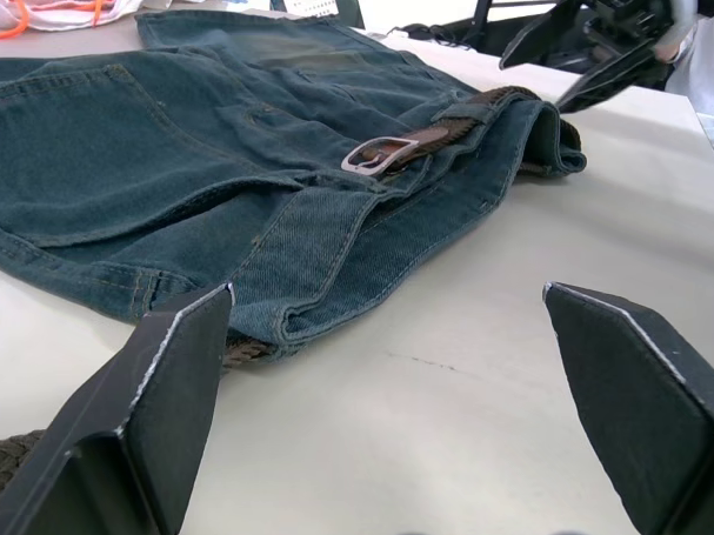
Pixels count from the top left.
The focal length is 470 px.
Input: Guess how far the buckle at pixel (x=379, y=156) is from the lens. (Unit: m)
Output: 0.299 metres
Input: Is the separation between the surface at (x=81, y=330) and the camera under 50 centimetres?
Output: yes
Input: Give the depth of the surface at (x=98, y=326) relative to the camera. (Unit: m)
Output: 0.196 metres
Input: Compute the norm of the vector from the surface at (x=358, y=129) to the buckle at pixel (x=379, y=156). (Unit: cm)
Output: 7.8 centimetres
